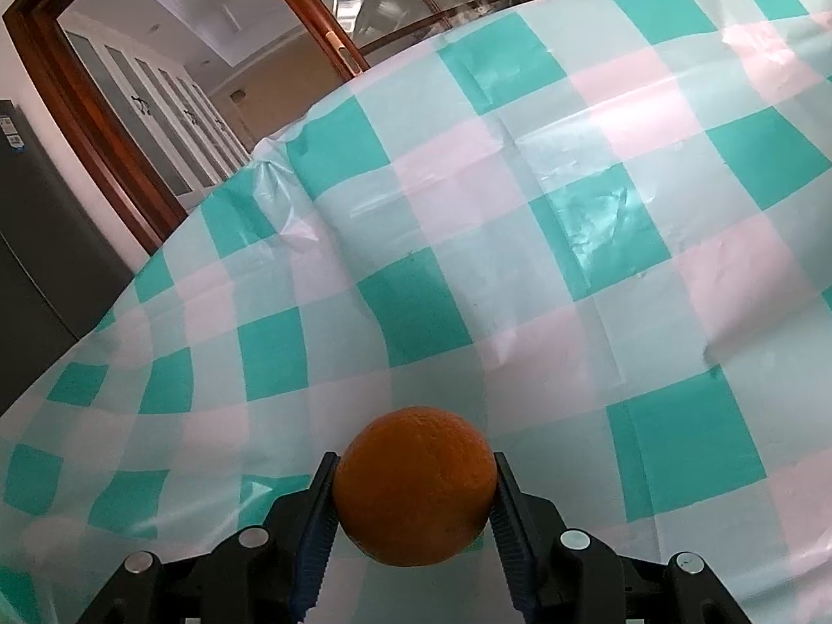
the orange fruit seen at (416,480) real width (cm) = 4.1
range to the orange fruit seen at (416,480) (cm) = 9.3
